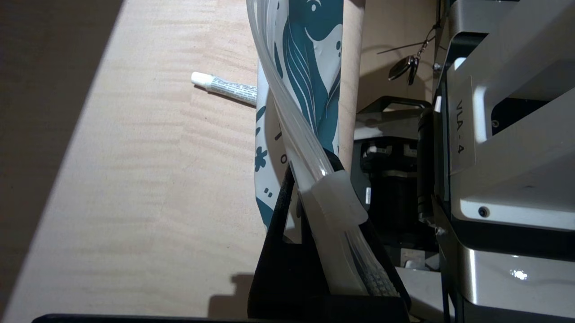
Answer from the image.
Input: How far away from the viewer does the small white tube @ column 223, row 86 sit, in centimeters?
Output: I'd estimate 21.4 cm.
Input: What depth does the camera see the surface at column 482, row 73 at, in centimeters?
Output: The surface at column 482, row 73 sits about 29.0 cm away.
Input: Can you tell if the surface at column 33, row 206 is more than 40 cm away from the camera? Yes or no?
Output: No
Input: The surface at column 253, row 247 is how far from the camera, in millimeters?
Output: It's 194 mm away.
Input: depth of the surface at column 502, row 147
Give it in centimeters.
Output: Close to 24.8 cm.
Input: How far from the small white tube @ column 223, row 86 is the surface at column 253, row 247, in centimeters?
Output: roughly 11.8 cm
